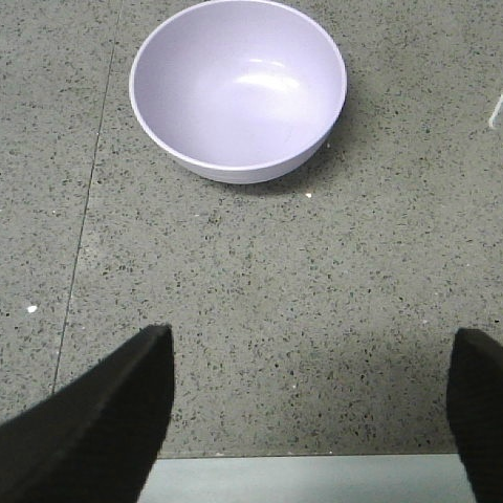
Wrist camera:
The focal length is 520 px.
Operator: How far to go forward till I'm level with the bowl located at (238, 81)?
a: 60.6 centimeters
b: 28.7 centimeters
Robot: b
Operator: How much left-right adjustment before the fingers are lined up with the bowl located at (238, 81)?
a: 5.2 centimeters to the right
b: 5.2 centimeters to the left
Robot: b
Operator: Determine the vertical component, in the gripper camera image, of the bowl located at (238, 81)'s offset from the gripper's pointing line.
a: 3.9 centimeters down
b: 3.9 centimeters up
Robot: b
